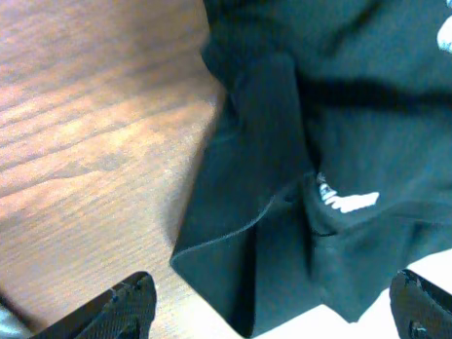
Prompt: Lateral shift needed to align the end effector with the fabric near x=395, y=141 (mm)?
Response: Just about 72 millimetres to the right.

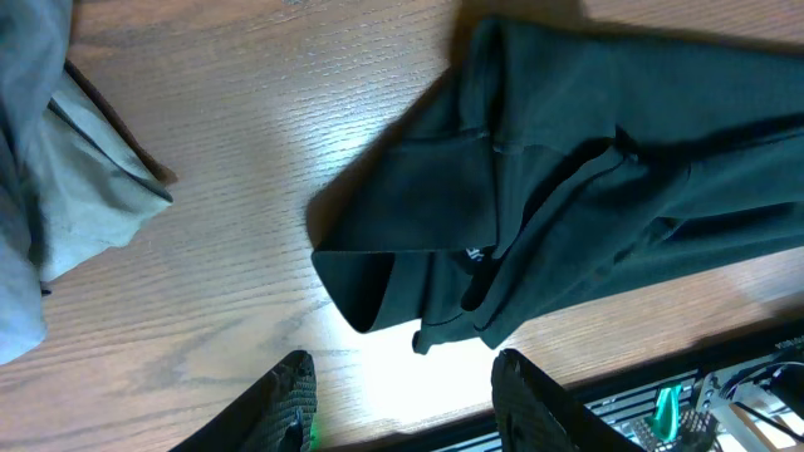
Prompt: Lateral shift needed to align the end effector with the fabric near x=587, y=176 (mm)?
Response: Just about 112 millimetres to the right.

